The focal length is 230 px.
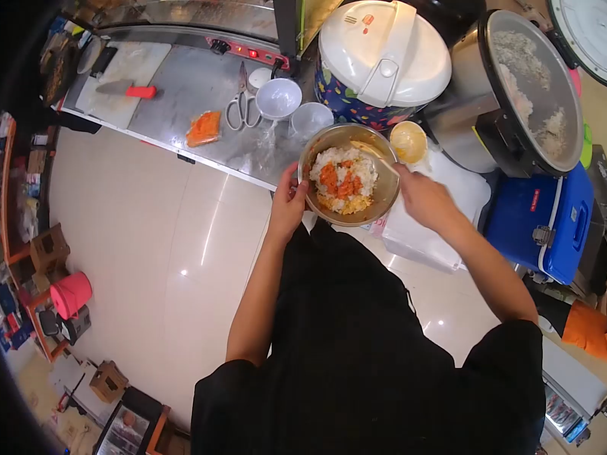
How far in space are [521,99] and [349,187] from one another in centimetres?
55.0

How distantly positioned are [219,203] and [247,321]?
3.931m

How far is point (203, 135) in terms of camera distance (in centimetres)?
49.2

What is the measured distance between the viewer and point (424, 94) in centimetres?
30.7

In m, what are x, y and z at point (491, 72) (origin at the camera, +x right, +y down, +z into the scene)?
(0.281, -0.251, 0.213)

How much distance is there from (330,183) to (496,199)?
51.1 cm

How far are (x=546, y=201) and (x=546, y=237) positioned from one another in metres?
0.213

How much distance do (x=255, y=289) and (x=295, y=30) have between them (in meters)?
0.449

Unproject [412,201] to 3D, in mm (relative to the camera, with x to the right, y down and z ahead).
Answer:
(176, -43, 349)

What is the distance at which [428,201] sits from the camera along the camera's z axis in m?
0.333

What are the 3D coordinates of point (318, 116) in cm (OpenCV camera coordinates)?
(2.8, -26.1, 51.0)

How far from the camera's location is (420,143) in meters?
0.476

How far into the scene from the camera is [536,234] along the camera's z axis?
0.330m

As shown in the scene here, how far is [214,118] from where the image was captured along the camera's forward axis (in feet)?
1.621

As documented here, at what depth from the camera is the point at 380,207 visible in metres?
0.489

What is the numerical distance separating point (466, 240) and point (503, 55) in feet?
1.817

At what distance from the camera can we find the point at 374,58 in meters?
0.289

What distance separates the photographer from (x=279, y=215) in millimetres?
412
